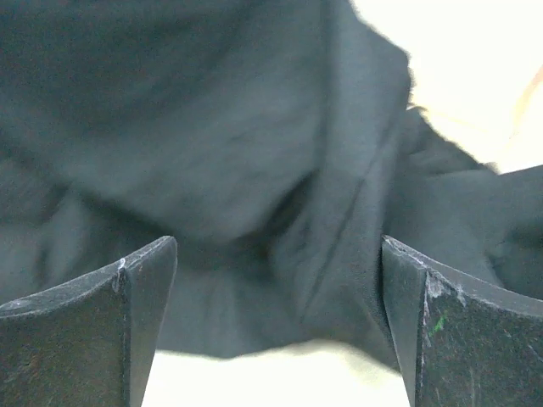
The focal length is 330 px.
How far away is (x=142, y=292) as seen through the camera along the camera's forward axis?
11.3cm

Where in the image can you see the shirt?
(213, 127)

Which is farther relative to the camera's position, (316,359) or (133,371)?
(316,359)

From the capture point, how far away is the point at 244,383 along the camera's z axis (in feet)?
0.784

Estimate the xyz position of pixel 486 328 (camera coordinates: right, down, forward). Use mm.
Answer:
(45, 26, 71)

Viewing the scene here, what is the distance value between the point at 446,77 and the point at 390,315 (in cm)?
33.2

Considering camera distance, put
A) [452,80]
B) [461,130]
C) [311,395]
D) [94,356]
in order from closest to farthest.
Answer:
[94,356]
[311,395]
[461,130]
[452,80]

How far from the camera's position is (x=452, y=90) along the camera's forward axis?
345mm

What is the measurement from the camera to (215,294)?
24.7cm

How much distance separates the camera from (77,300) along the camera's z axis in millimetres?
79

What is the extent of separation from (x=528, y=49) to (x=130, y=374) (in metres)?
0.486

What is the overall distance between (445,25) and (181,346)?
1.517ft

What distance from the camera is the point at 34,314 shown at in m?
0.066

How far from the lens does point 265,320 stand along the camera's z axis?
241 mm

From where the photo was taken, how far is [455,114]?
1.077 ft

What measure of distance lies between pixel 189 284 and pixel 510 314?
217 mm

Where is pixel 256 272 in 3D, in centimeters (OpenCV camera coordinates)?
(-1.5, 4.7, 24.4)

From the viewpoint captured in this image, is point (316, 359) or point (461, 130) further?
point (461, 130)
